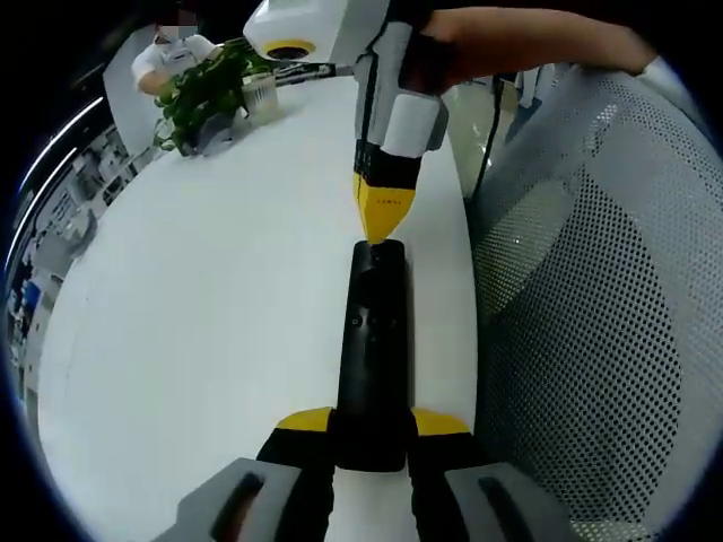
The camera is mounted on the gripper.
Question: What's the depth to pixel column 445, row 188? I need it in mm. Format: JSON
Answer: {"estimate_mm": 226}

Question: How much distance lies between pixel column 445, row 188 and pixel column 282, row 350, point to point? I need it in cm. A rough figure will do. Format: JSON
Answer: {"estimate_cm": 21}

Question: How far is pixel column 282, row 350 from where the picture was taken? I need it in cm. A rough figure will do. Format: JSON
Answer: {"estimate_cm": 14}

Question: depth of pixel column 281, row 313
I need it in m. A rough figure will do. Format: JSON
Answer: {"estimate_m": 0.16}

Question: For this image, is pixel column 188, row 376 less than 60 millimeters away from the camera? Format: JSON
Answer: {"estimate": false}

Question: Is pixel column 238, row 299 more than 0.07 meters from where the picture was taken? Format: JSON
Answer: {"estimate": true}

